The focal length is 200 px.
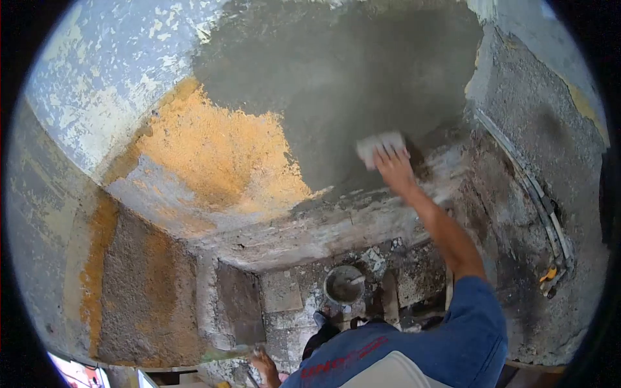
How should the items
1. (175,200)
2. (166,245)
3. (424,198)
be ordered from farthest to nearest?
(166,245) > (175,200) > (424,198)

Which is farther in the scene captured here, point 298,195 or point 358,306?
point 358,306

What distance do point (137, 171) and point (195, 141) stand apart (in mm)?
326

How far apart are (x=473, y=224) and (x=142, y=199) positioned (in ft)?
5.607

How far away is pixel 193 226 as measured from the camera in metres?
0.939

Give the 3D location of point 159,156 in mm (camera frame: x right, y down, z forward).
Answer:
(-524, -143, 525)

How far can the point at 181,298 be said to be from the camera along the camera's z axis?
87.1 centimetres

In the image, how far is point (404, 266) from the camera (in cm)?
132.3

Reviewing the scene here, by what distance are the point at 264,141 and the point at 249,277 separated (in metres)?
1.272

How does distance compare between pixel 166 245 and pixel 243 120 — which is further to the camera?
pixel 166 245

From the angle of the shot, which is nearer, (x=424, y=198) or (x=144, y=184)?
(x=424, y=198)

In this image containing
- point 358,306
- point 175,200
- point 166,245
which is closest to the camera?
point 175,200

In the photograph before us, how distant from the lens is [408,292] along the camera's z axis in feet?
3.922

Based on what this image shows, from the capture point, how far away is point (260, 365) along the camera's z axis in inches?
20.82

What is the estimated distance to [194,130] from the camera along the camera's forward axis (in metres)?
0.492

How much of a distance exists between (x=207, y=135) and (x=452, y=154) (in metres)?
1.016

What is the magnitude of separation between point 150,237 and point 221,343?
78.3 cm

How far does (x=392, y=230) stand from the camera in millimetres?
1272

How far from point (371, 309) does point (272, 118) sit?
1.368 m

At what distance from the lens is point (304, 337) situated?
1.277 meters

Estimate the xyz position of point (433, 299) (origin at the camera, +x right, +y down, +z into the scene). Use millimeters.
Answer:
(882, 737, 1123)

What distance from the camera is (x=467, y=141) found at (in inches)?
27.31

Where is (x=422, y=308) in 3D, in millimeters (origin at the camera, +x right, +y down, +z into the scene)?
(794, 800, 1118)
